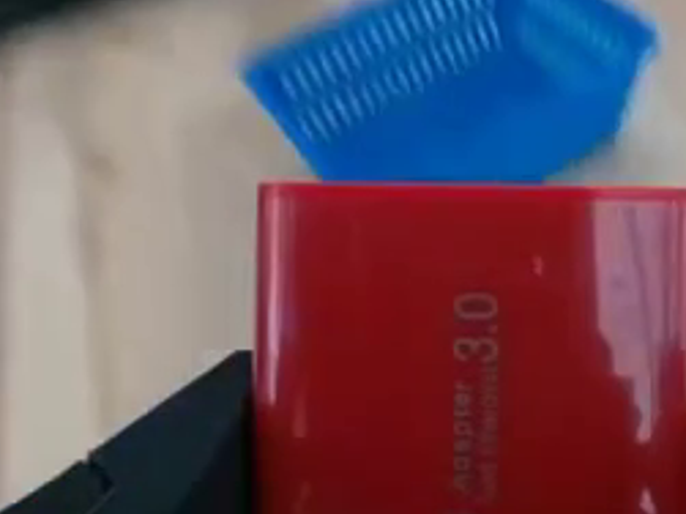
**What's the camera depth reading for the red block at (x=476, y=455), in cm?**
8.4 centimeters

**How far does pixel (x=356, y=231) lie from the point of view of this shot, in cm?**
8.7 centimeters

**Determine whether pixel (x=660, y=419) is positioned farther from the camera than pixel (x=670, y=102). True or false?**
false

